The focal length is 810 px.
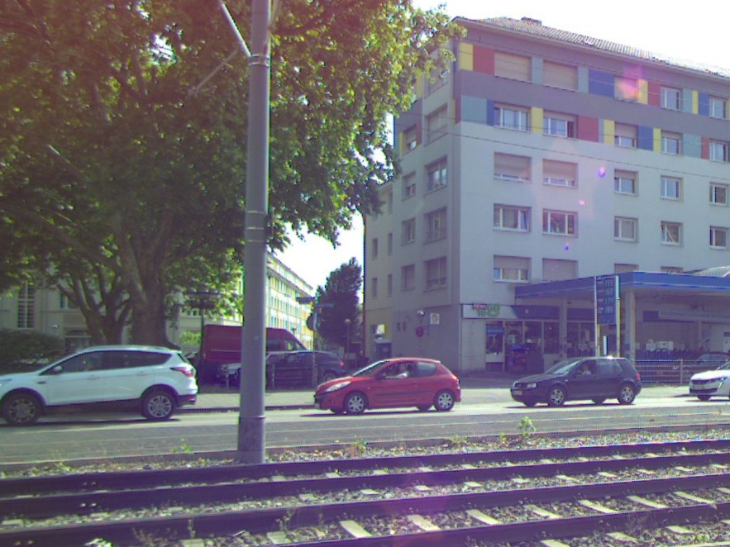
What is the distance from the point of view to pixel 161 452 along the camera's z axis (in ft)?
38.3

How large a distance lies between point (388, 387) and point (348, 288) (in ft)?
152

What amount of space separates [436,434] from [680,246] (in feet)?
136

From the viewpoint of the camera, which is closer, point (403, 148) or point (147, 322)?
point (147, 322)

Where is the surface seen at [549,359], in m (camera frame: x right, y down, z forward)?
(10.71, 4.81, 46.33)

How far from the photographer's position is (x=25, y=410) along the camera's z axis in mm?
18995

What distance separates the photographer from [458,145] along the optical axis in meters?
45.2

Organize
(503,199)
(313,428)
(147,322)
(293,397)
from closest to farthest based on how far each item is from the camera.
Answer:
(313,428) < (293,397) < (147,322) < (503,199)

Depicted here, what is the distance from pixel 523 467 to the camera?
10092mm

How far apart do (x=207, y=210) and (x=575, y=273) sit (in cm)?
1717

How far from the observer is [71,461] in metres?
11.2

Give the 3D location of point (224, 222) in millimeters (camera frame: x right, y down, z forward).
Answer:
(-5364, -1905, 34149)

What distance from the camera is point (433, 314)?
44.9 metres

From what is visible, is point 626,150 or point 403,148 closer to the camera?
point 626,150

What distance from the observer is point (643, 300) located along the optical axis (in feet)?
159

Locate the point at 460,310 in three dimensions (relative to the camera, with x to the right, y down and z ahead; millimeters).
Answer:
(5231, 1900, 44497)

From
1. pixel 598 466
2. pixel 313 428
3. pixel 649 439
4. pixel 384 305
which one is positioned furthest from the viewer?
pixel 384 305

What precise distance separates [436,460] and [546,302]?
36.4 metres

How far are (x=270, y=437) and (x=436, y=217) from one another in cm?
3580

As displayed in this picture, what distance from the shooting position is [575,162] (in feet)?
156

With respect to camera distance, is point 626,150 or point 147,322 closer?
point 147,322

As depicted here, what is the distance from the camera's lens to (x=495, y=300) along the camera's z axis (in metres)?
45.1

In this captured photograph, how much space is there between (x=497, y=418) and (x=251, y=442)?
17.9ft
